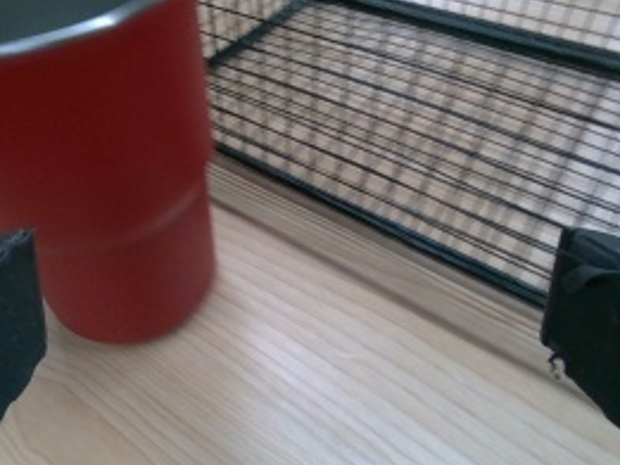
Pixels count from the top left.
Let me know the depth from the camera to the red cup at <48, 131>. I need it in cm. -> 10.9
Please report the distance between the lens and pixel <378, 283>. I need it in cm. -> 22.0
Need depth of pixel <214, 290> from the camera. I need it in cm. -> 21.6
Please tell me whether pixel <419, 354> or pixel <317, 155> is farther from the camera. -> pixel <317, 155>
